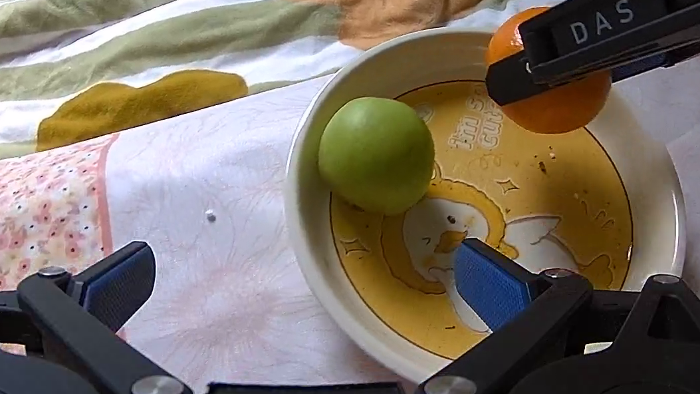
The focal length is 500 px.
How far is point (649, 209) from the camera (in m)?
0.209
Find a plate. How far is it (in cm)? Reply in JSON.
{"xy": [590, 201], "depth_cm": 23.0}
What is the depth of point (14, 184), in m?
0.277
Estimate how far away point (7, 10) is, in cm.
62.6
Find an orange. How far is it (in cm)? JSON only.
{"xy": [561, 108], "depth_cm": 19.1}
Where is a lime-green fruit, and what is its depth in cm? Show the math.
Position in the image: (376, 148)
Edge pixels: (320, 145), (433, 164)
Size in the image = √((433 - 320)² + (164 - 145)²) = 115 px
True size ≈ 5.2 cm
Depth = focal length × true size / size in the image = 500 × 5.2 / 115 = 22.6 cm
